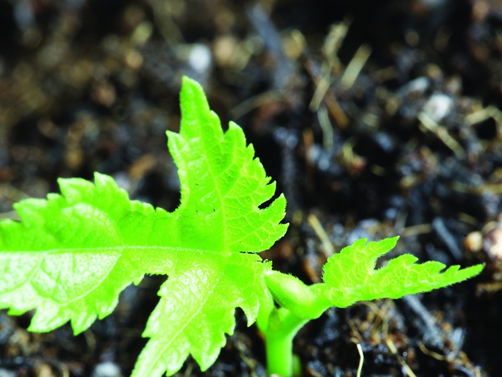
**how long is the thing, the small green leaf @ (x=385, y=279)
I need it in inches. Format: JSON**
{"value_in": 0.5}

**depth from camera for the green stem
I need it in inches. Format: JSON**
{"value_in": 2.8}

**Tell me how far into the scene the small green leaf @ (x=385, y=279) sits, measured from the camera. I need it in inches. Format: JSON**
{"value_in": 2.5}

